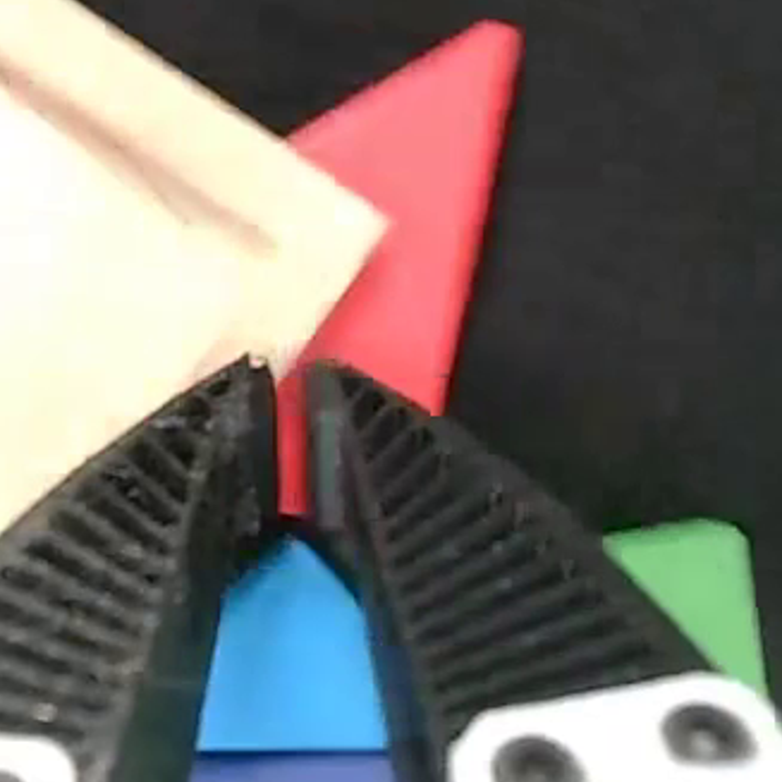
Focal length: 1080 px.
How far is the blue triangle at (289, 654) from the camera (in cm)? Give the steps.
True span: about 2.3 cm
Edges: (288, 544), (291, 749)
Span in pixels = sqrt((291 - 288)^2 + (749 - 544)^2) = 205 px
Distance = focal length * true span / span in pixels = 1080 * 2.3 / 205 = 12.1 cm
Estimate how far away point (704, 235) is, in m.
0.152
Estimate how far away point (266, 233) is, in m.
0.131
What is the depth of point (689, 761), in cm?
7.7
